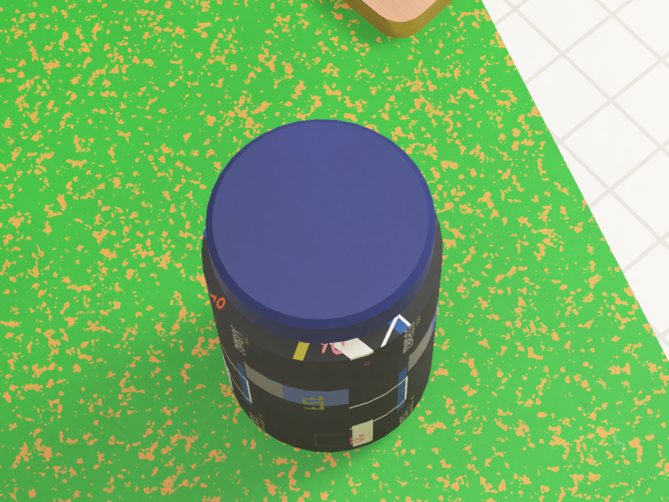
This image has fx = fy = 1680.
The jar seen at (324, 282) is at a depth of 17.4 inches.
The point at (107, 195) is at a depth of 22.7 inches.
The point at (499, 109) is at a depth of 23.1 inches.
The point at (299, 141) is at a depth of 18.1 inches.
